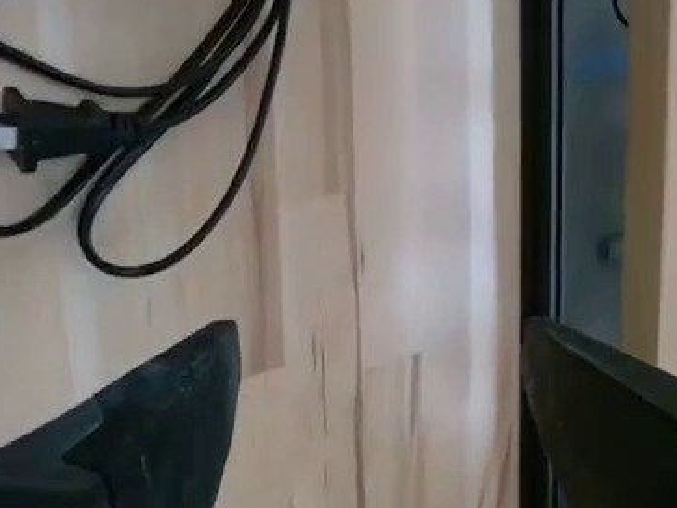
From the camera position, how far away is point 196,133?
0.709 feet

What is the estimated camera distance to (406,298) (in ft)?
0.994

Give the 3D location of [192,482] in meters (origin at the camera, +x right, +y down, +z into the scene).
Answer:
(-0.020, 0.031, 0.081)

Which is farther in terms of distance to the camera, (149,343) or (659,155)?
(659,155)

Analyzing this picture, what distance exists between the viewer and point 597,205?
0.393 meters

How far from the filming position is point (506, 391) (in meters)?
0.376

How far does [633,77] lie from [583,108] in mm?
52

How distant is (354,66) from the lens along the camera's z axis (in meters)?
0.266

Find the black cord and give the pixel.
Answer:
(108, 99)

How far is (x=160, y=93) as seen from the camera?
0.665ft

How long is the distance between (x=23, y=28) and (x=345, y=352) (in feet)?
0.588

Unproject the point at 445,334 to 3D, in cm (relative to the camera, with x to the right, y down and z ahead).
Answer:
(5.8, 4.3, 32.9)

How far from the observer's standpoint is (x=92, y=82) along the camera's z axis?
188 millimetres

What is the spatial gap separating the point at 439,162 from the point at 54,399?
210 mm

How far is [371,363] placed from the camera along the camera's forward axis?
0.290m

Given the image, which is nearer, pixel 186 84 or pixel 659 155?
pixel 186 84

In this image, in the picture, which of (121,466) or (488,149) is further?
(488,149)

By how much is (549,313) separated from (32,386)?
293mm
